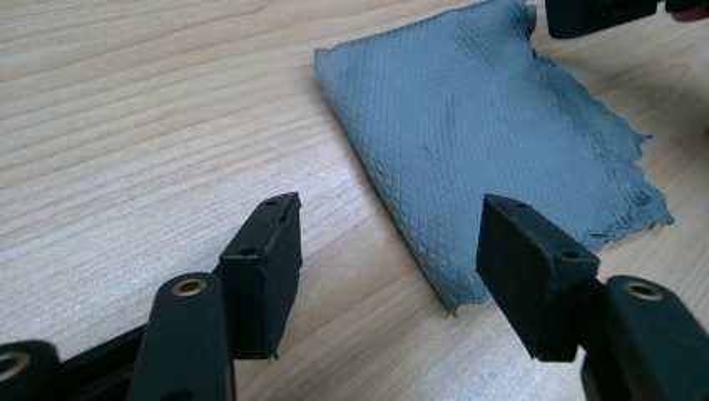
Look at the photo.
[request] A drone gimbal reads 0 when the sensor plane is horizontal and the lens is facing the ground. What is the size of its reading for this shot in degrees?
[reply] about 32 deg
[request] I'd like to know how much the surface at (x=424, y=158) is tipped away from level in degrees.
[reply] about 6 deg
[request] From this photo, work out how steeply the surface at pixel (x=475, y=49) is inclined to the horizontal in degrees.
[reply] about 24 deg
